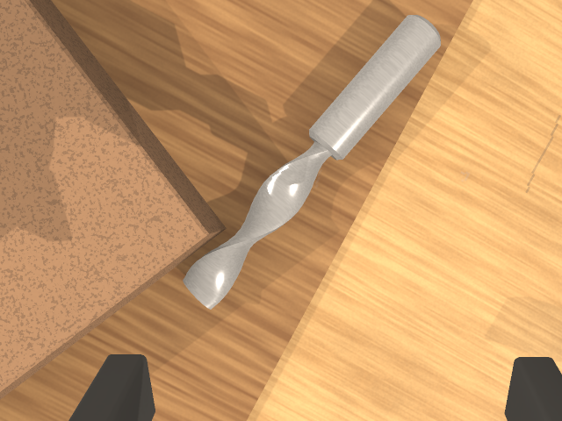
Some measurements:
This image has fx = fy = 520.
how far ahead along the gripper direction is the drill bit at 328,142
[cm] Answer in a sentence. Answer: To be level with the drill bit at 328,142, the gripper must still advance 6 cm.
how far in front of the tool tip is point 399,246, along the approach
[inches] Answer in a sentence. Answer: The forward distance from the fingertips along the approach axis to point 399,246 is 3 in.
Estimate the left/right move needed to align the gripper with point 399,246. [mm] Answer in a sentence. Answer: Centering the tool tip on point 399,246 calls for a sideways translation of 21 mm right.
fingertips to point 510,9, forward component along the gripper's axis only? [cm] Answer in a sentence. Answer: Along where the gripper points, the separation between its tips and point 510,9 is 10 cm.
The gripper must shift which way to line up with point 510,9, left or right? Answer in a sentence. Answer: The lateral correction needed for point 510,9 is to the right.
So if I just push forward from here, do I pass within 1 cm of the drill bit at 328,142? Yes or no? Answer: no
